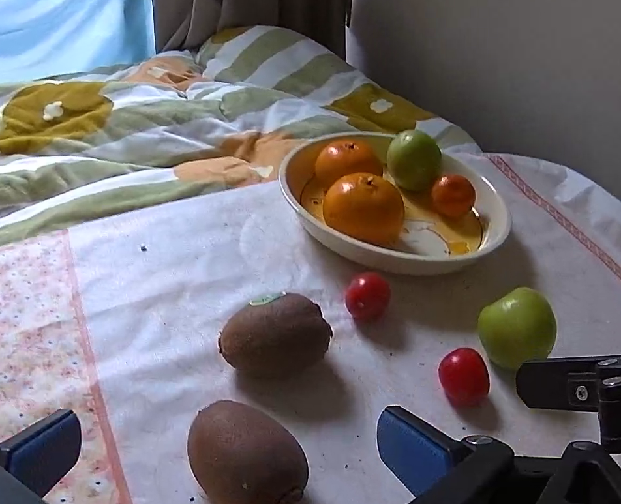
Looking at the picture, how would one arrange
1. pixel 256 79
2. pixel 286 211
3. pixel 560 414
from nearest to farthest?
pixel 560 414 → pixel 286 211 → pixel 256 79

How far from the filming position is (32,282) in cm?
32.2

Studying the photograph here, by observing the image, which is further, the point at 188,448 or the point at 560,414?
the point at 560,414

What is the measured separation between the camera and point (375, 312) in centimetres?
31.8

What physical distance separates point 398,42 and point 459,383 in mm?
1282

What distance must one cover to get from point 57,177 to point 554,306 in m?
0.76

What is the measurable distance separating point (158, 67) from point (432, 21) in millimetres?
739

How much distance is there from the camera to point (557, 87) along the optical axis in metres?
0.94

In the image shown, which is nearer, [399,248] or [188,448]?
[188,448]

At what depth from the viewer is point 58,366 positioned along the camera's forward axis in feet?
0.88

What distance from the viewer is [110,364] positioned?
27.5 cm

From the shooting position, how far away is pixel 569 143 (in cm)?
95.7

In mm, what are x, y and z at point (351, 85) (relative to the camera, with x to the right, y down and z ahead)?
(108, -401, 1123)

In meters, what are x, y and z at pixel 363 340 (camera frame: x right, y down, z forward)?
(0.035, 0.057, 0.315)

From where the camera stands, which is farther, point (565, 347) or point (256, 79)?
point (256, 79)

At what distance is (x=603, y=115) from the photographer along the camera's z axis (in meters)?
0.86

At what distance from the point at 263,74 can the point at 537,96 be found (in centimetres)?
66.2

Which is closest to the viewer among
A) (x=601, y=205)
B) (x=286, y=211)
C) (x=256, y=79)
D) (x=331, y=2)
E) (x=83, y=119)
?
(x=286, y=211)

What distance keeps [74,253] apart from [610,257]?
503 millimetres

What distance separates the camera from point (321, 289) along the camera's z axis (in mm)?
349

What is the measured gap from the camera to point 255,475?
0.660 feet

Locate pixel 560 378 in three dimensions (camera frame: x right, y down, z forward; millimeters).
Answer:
(94, 43, 159)

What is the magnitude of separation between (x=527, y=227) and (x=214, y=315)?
31.8cm
